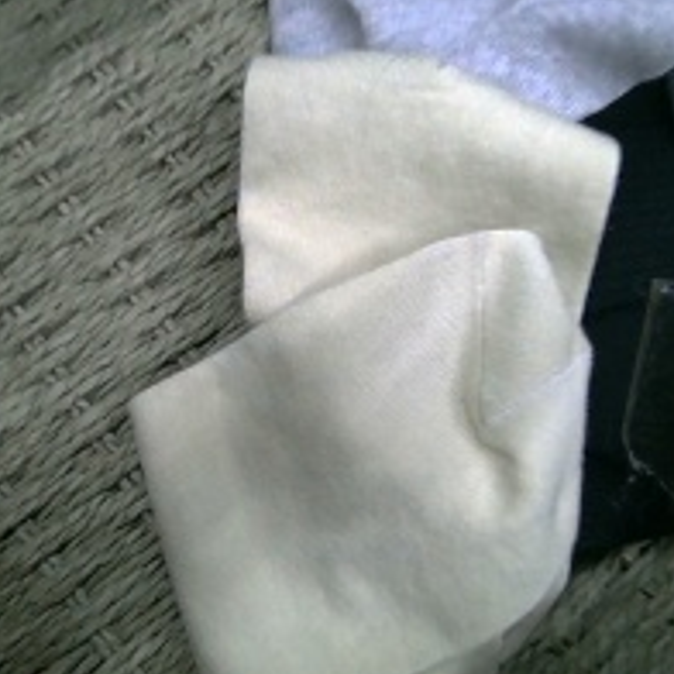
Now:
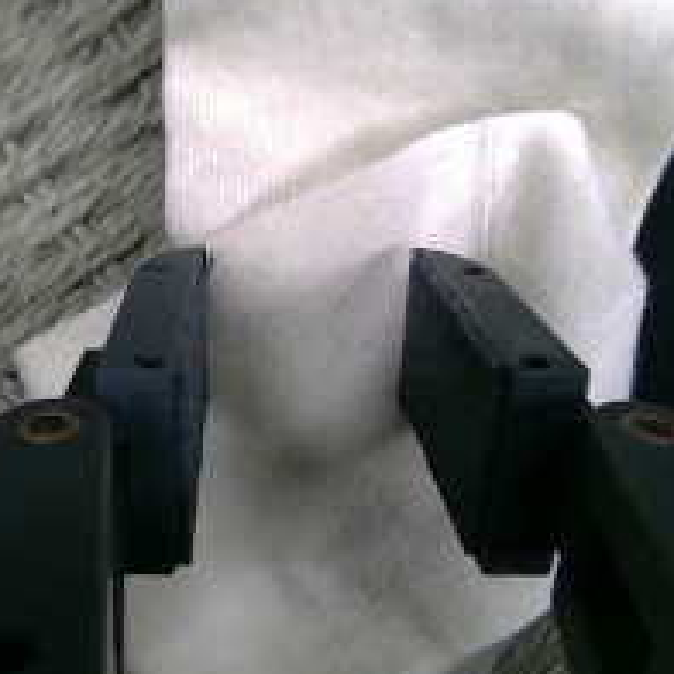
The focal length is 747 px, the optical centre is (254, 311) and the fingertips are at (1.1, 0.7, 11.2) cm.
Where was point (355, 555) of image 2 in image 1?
[387, 558]
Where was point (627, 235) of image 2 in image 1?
[571, 323]
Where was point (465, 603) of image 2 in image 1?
[473, 596]
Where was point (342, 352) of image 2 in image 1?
[376, 393]
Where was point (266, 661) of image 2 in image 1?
[313, 654]
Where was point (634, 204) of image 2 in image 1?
[575, 298]
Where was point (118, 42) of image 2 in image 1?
[204, 194]
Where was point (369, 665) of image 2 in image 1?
[396, 658]
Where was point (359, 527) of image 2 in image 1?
[389, 532]
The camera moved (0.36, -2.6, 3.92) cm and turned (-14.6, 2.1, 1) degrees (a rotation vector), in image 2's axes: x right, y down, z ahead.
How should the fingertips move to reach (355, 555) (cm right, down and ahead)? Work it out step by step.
Same point in image 1: (387, 558)
Lens distortion: small
Corrected for the turn = (387, 558) rotated by (14.6, -2.1, -1) degrees = (356, 356)
Disparity in y = 356 − 555 = -199 px
Pixels from centre = 356 − 311 = 45 px
Depth = (focal length × move down − pixels from centre × move ahead) / disparity = (747 × (-2.6) − 45 × 3.92) / (-199) = (-1942.2 − 176.4) / (-199) = -2118.6 / (-199) = 10.6 cm
Right of the camera = (x − centre x) × depth / focal length = (355 − 254) × 10.6 / 747 = 1.4 cm
Down from the camera = (y − centre y) × depth / focal length = (555 − 311) × 10.6 / 747 = 3.5 cm
From the fingertips = (right, down, depth) − fingertips = (1.4, 3.5, 10.6) − (1.1, 0.7, 11.2) = (0.3, 2.8, -0.6) cm
Would the fingertips close on that exact spot? no
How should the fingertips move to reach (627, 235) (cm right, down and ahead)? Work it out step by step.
Same point in image 1: (571, 323)
Lens distortion: small
Corrected for the turn = (571, 323) rotated by (14.6, -2.1, -1) degrees = (546, 125)
Disparity in y = 125 − 235 = -110 px
Pixels from centre = 125 − 311 = -186 px
Depth = (focal length × move down − pixels from centre × move ahead) / disparity = (747 × (-2.6) − (-186) × 3.92) / (-110) = (-1942.2 − (-729.12)) / (-110) = -1213.08 / (-110) = 11.0 cm
Right of the camera = (x − centre x) × depth / focal length = (627 − 254) × 11.0 / 747 = 5.5 cm
Down from the camera = (y − centre y) × depth / focal length = (235 − 311) × 11.0 / 747 = -1.1 cm
From the fingertips = (right, down, depth) − fingertips = (5.5, -1.1, 11.0) − (1.1, 0.7, 11.2) = (4.4, -1.8, -0.2) cm
Would the fingertips close on that exact spot? maybe
